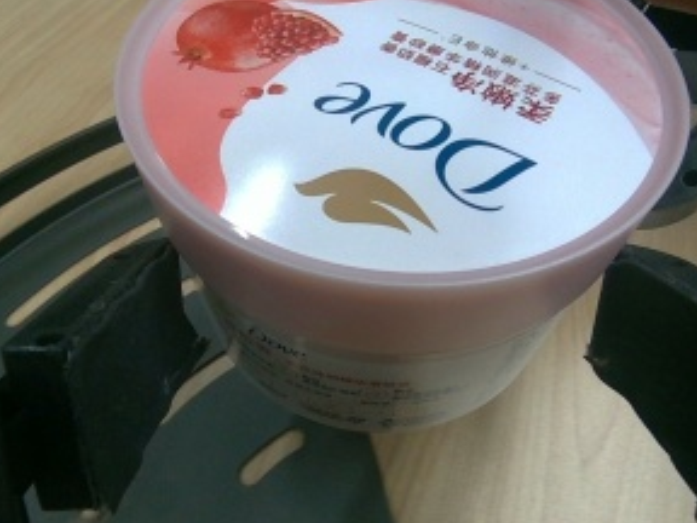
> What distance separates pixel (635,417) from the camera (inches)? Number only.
7.4
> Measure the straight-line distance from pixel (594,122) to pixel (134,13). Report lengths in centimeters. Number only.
35.3
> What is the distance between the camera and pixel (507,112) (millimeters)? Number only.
72
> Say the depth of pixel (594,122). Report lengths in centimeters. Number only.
7.2
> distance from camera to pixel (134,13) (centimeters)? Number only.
34.2
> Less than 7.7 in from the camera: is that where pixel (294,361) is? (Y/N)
Y.
